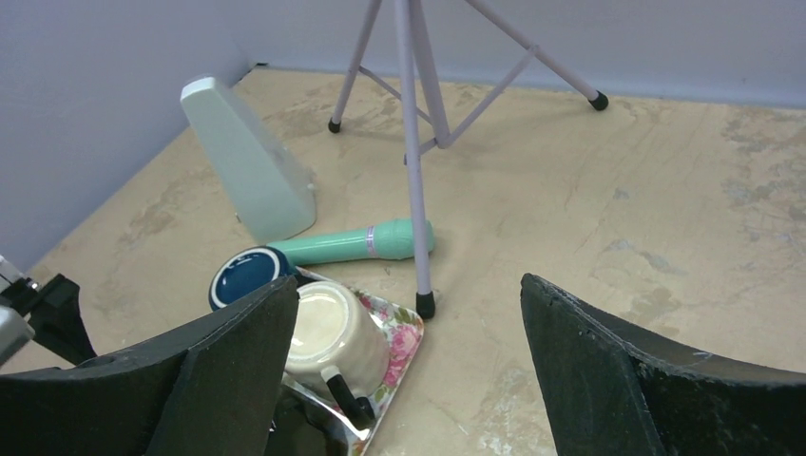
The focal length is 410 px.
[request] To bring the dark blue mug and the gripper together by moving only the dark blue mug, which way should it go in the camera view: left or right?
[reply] Right
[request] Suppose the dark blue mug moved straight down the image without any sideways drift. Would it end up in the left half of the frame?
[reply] Yes
